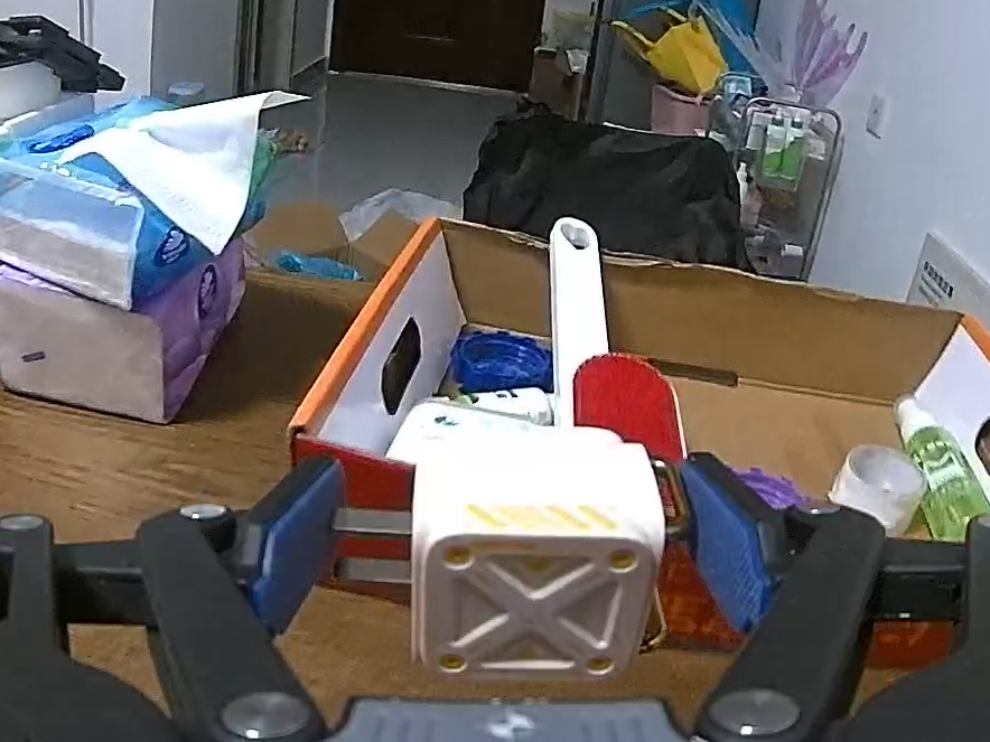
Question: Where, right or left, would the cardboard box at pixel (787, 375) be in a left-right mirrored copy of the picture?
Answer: Left.

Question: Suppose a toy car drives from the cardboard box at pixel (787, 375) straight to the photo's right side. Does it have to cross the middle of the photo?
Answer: No.

